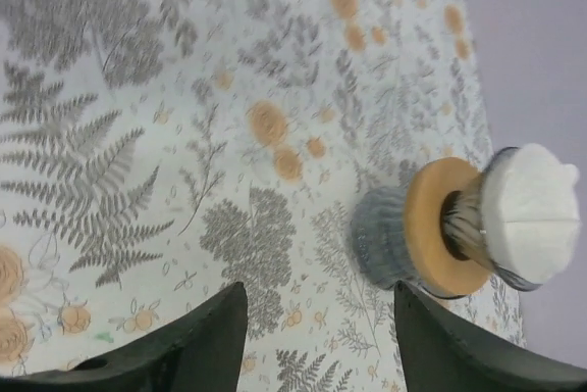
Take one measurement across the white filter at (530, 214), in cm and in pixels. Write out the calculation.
True size ≈ 9.8 cm
Opposite edges: (527, 145), (533, 282)
Apparent size = √((533 - 527)² + (282 - 145)²) = 137 px
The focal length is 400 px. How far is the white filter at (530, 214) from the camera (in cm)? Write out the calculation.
Depth = focal length × true size / apparent size = 400 × 9.8 / 137 = 28.6 cm
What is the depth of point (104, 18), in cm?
29.2
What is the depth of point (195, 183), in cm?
32.2
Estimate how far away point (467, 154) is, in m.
0.542
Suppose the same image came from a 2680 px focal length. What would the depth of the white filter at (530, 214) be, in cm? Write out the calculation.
Depth = focal length × true size / apparent size = 2680 × 9.8 / 137 = 191.7 cm
